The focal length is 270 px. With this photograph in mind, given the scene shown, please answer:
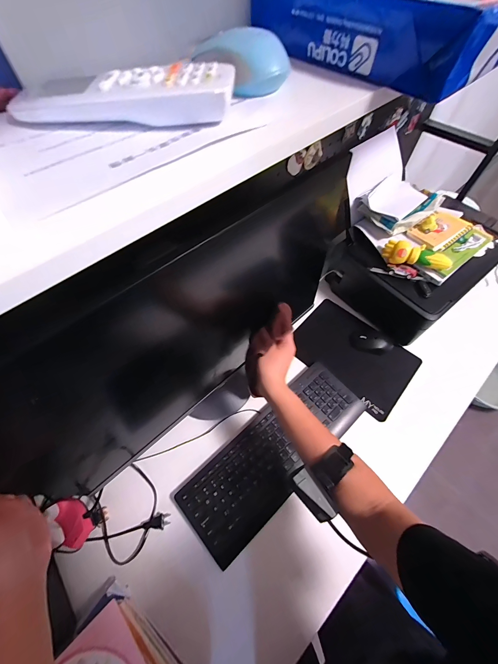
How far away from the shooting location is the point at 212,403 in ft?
1.967

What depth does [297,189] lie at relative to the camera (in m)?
0.653

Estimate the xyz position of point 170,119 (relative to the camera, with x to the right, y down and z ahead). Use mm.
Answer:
(-57, -155, 194)

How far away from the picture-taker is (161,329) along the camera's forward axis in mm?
639

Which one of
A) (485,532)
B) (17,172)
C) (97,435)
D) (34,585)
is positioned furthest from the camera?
(485,532)

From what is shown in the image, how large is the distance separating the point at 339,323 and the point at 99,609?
0.710 metres

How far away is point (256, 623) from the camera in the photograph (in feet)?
1.435

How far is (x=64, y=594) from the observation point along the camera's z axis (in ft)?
1.433

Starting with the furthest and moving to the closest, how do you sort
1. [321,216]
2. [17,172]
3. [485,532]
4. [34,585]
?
[485,532], [321,216], [34,585], [17,172]

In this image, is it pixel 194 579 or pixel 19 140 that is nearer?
pixel 19 140

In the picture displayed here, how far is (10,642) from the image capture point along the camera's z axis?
0.231 m

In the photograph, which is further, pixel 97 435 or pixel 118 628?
pixel 97 435

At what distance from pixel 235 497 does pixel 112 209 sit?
1.728ft

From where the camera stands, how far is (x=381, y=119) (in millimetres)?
619

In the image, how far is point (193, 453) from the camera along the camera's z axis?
1.828ft

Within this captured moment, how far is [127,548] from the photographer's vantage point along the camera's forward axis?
0.483 m

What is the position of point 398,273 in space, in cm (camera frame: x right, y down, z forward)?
(33.9, -13.4, 60.6)

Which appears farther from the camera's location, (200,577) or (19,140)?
(200,577)

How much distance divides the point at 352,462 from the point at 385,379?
32.6 cm

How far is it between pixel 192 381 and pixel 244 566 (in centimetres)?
37.3

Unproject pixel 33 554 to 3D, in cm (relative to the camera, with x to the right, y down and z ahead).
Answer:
(-21.8, 22.5, 27.0)

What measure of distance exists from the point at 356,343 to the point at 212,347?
366mm

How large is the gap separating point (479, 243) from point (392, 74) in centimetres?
60.6
